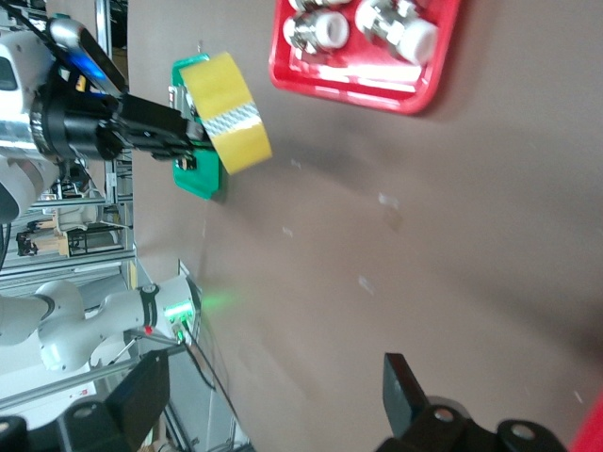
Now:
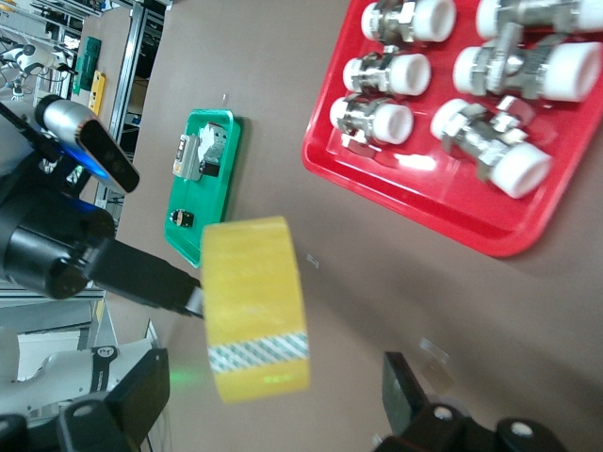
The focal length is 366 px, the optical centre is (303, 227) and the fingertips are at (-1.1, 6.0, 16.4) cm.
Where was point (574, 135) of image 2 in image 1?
[448, 5]
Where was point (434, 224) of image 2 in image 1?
[371, 103]
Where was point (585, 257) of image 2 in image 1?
[470, 98]
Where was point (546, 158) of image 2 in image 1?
[434, 29]
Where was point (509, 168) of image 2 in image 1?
[408, 41]
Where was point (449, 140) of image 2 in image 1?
[369, 32]
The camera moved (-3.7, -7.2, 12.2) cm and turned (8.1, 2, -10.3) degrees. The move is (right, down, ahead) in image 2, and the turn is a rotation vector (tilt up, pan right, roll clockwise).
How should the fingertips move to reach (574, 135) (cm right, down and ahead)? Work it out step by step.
In image 1: (448, 5)
Lens distortion: small
With the camera's turn undone = (448, 5) rotated by (-8.1, -2, 10.3) degrees = (454, 98)
Parallax in x = 454 - 574 = -120 px
Pixels from centre = 454 - 303 = 151 px
Depth = (focal length · move right - pixels from centre · move ahead) / parallax = (366 · (-3.7) - 151 · 12.2) / (-120) = (-1354.2 - 1842.2) / (-120) = -3196.4 / (-120) = 26.6 cm
Right of the camera ≈ 19.9 cm
Down from the camera ≈ -6.8 cm
From the fingertips = (right, down, depth) - fingertips = (19.9, -6.8, 26.6) - (-1.1, 6.0, 16.4) = (21.0, -12.8, 10.2) cm
Between the fingers? no
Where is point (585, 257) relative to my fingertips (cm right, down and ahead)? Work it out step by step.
In image 1: (470, 98)
Lens distortion: small
With the camera's turn undone = (470, 98) rotated by (-8.1, -2, 10.3) degrees = (465, 184)
Parallax in x = 465 - 585 = -120 px
Pixels from centre = 465 - 303 = 162 px
Depth = (focal length · move right - pixels from centre · move ahead) / parallax = (366 · (-3.7) - 162 · 12.2) / (-120) = (-1354.2 - 1976.4) / (-120) = -3330.6 / (-120) = 27.8 cm
Right of the camera ≈ 21.7 cm
Down from the camera ≈ 2.3 cm
From the fingertips = (right, down, depth) - fingertips = (21.7, 2.3, 27.8) - (-1.1, 6.0, 16.4) = (22.8, -3.7, 11.4) cm
Between the fingers? no
